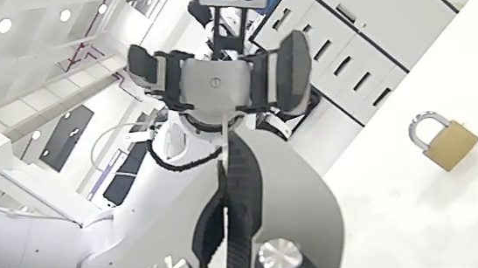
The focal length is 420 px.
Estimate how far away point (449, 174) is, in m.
0.411
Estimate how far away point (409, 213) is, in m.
0.436
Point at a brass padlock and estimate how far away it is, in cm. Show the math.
Location: (454, 140)
Opposite edges: (425, 156), (452, 121)
Apparent span = sqrt((452 - 425)**2 + (156 - 121)**2) = 44 px
Real span ~ 4.1 cm
Distance from the camera = focal length * real span / apparent span = 420 * 4.1 / 44 = 39.1 cm
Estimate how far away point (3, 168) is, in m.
4.925
